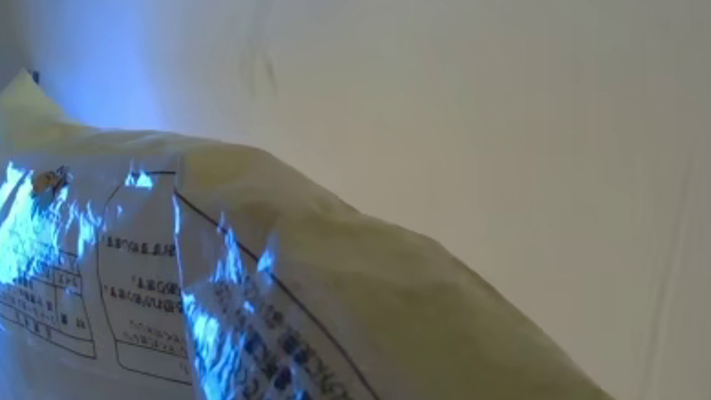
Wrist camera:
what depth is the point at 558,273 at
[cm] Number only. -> 23
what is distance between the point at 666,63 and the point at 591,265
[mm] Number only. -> 72
